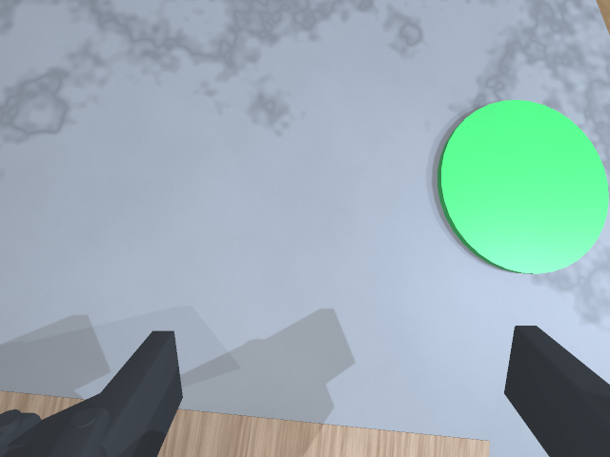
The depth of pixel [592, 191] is 184 mm.
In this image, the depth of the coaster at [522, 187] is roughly 181 mm.
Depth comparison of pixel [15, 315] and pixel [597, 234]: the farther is pixel [597, 234].
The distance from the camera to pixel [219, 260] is 165 mm.
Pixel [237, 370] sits 159 mm from the camera.
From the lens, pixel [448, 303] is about 173 mm away.
